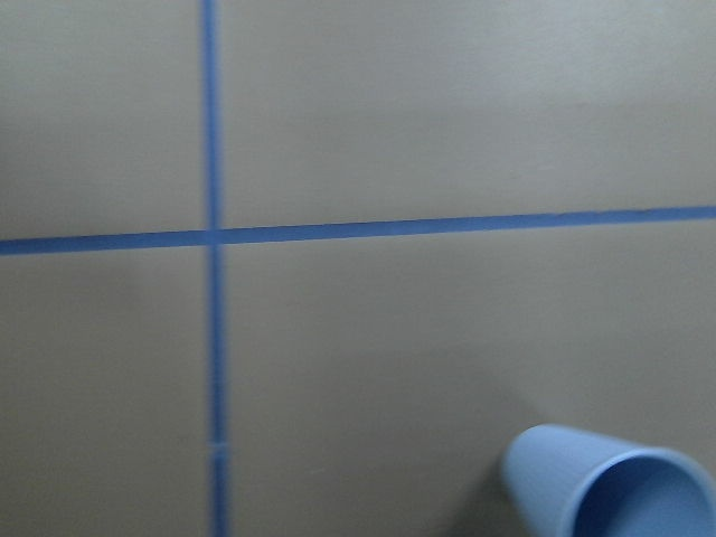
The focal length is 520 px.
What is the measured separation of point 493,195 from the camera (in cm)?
36.3

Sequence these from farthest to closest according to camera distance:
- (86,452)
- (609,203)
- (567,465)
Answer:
(609,203) > (86,452) > (567,465)

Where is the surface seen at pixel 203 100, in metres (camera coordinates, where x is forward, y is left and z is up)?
(0.348, 0.104, 0.115)

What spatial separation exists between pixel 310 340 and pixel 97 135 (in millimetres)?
193

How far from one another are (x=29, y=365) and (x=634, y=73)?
0.46 meters

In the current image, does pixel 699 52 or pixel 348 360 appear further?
pixel 699 52

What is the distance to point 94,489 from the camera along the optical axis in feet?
1.06

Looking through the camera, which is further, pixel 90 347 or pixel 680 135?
pixel 680 135

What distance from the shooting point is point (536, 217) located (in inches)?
14.38

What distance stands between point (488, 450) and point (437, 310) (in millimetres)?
100

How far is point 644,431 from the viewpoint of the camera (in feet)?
1.19

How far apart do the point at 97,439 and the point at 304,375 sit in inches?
5.27

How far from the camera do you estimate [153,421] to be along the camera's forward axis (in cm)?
32.9

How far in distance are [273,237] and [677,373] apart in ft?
0.98

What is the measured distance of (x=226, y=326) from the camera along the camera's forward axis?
0.34 meters

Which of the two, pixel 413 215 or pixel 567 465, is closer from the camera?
pixel 567 465

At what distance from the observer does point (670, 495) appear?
0.29 m

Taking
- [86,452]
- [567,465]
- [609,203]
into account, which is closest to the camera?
[567,465]

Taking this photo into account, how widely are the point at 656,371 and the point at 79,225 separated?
402mm

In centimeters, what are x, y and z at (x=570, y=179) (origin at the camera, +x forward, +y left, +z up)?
(37.0, -15.0, 6.5)

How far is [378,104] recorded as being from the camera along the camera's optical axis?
1.181 feet

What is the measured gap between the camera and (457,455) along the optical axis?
0.35 meters

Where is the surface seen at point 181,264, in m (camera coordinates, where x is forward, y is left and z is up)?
(0.338, 0.115, 0.005)
